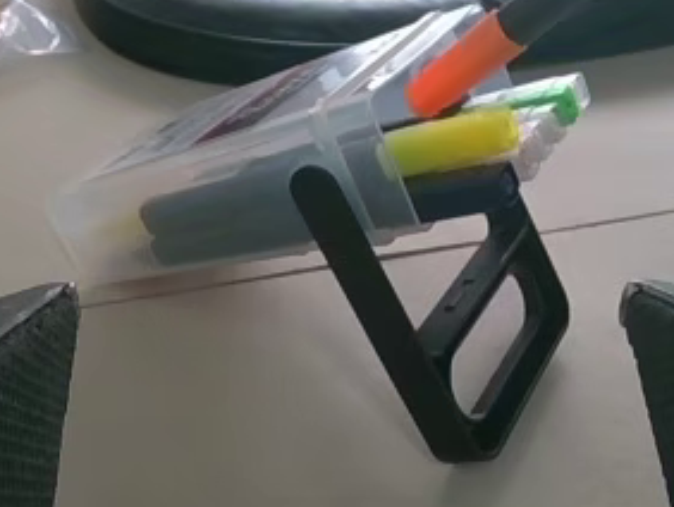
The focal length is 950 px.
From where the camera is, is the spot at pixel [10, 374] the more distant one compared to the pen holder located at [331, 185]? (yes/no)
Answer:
no
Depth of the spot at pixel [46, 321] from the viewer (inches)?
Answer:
3.5 inches
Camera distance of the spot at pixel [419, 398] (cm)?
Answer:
21.1 centimeters
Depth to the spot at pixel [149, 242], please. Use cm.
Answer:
24.6 centimeters
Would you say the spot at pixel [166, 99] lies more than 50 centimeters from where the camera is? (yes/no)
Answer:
no
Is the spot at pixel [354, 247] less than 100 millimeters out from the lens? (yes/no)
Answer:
no
